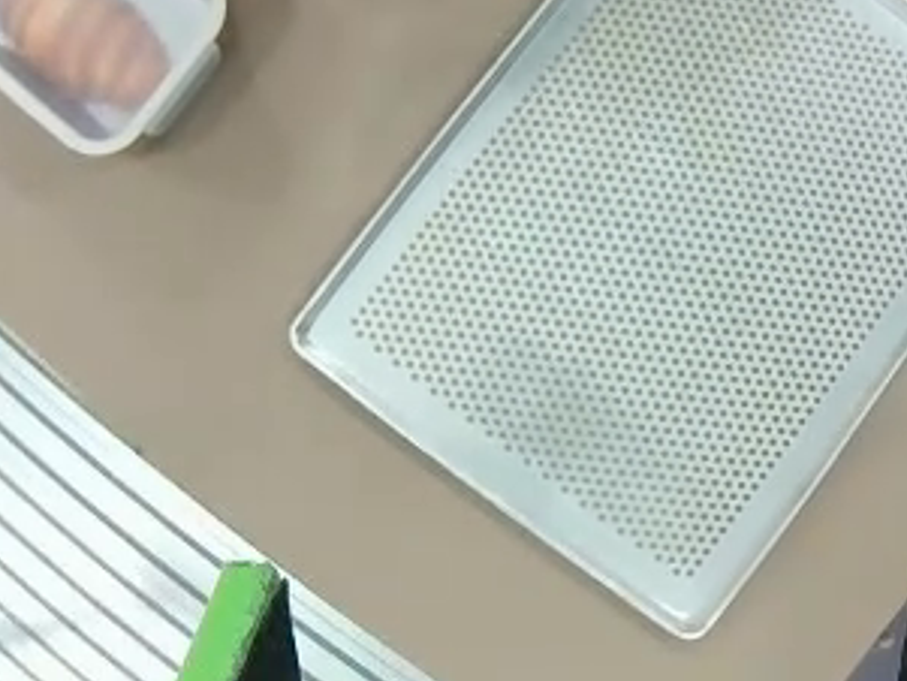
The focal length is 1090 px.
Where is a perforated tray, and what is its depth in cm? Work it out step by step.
Pixel: (682, 227)
Opposite edges: (479, 83), (884, 387)
Size in pixels = √((884 − 479)² + (387 − 83)²) = 506 px
Real size ≈ 30.8 cm
Depth = focal length × real size / size in pixels = 1090 × 30.8 / 506 = 66.3 cm
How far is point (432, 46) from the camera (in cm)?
65.6
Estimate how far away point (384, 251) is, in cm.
64.4
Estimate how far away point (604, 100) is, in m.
0.657
